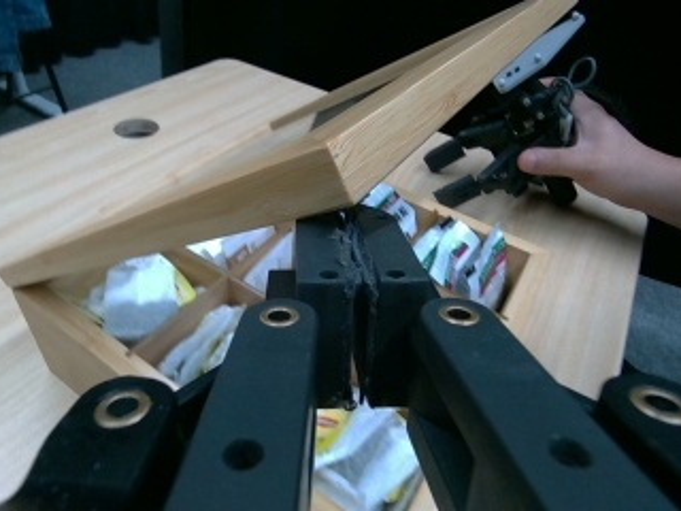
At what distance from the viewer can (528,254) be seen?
1.003ft

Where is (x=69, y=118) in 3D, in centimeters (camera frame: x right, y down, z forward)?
(-31.1, -15.8, 50.6)

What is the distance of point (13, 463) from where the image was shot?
232mm

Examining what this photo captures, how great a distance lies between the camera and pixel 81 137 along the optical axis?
1.574 feet

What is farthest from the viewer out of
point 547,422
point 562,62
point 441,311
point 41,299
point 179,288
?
point 562,62

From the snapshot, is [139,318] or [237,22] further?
[237,22]

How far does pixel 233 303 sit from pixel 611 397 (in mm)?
217

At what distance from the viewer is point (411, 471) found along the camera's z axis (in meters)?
0.205

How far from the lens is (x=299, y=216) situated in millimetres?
104

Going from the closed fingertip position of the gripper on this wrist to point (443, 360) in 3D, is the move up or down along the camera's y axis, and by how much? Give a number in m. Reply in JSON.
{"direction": "down", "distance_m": 0.020}

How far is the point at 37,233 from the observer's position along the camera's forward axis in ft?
1.192

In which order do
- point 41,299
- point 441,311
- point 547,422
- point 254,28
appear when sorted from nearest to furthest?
point 547,422, point 441,311, point 41,299, point 254,28

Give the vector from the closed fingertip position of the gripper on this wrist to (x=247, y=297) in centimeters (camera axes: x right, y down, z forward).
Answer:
(-4.8, 2.7, 14.3)

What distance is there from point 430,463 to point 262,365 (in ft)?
0.113

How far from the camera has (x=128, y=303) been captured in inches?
9.71

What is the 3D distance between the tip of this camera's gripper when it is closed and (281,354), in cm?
4.6

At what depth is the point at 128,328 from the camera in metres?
0.231

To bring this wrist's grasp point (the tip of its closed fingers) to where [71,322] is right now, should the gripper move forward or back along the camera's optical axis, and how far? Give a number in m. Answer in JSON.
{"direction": "forward", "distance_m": 0.109}

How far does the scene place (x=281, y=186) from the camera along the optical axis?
0.323 ft

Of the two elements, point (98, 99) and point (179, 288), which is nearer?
point (179, 288)

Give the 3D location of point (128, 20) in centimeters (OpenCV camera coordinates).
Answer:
(-115.1, -127.8, 242.1)

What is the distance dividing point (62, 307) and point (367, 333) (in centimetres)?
19.8

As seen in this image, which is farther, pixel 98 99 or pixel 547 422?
pixel 98 99

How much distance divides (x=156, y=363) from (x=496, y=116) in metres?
0.398

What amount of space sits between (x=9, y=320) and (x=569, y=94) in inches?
18.94

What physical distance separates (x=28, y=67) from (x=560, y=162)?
7.689ft

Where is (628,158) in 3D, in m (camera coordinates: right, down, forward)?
(0.246, -0.083, 0.412)
